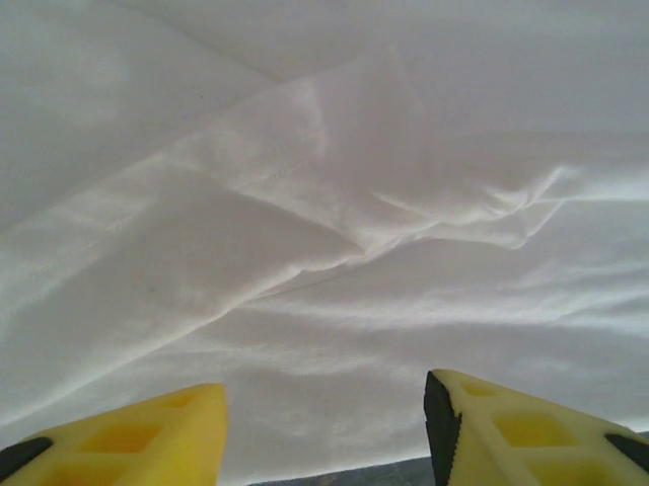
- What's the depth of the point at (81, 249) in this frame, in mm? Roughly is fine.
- 134mm
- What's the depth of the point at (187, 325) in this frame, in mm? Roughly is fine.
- 142mm
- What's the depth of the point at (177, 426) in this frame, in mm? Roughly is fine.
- 68mm
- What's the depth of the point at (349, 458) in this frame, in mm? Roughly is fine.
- 157mm
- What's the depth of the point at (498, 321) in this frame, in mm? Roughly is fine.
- 154mm
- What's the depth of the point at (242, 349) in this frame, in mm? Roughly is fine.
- 146mm
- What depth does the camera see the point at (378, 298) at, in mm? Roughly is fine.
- 148mm
